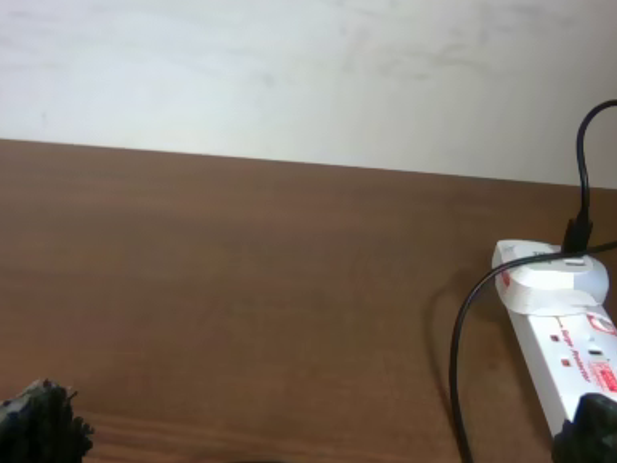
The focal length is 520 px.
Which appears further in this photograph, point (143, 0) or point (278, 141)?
point (278, 141)

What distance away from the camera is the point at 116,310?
0.380m

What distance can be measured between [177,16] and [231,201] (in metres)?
0.211

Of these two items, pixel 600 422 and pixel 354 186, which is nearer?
pixel 600 422

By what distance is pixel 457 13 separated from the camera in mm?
530

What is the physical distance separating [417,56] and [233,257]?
300mm

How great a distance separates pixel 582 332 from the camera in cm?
33.9

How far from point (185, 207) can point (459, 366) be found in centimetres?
30.4

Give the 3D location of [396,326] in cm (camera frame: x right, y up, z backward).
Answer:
(6.4, -6.9, -37.7)

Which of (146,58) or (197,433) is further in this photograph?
(146,58)

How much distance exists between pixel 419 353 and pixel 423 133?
319mm

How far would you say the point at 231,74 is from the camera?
585 mm

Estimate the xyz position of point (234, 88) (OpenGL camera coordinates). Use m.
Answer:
(-0.084, 0.163, -0.594)

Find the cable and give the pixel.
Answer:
[455,372]

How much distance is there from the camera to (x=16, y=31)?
1.905ft

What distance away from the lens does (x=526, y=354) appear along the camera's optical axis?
0.345m

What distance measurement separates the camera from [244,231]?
484 mm

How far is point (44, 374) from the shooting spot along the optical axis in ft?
1.063
